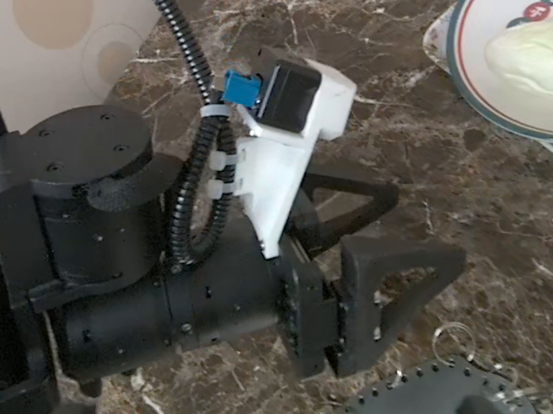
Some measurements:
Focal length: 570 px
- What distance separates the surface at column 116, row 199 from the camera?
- approx. 227 millimetres
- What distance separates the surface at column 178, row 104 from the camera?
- approx. 611 millimetres
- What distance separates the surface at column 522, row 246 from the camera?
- approx. 345 millimetres
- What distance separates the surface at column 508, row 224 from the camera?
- approx. 356 millimetres
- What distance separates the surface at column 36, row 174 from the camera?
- approx. 225 millimetres
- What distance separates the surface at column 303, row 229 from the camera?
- approx. 297 millimetres
